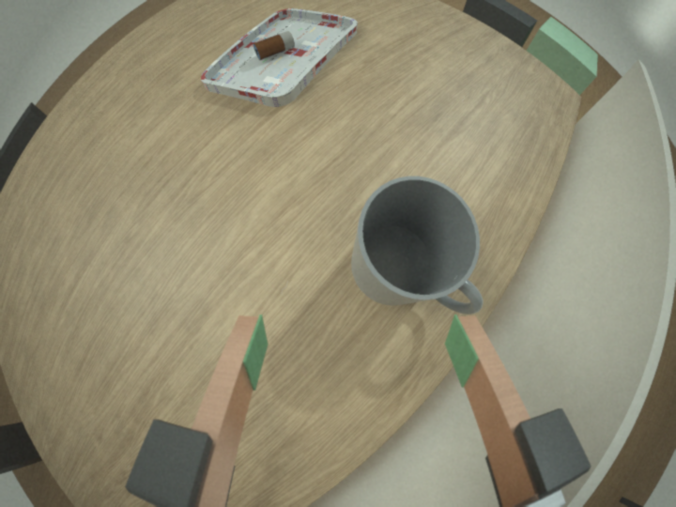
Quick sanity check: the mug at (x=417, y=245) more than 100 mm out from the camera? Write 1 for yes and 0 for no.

1

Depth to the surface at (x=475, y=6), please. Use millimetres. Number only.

1209

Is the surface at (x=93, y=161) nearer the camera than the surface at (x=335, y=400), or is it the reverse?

surface at (x=335, y=400)

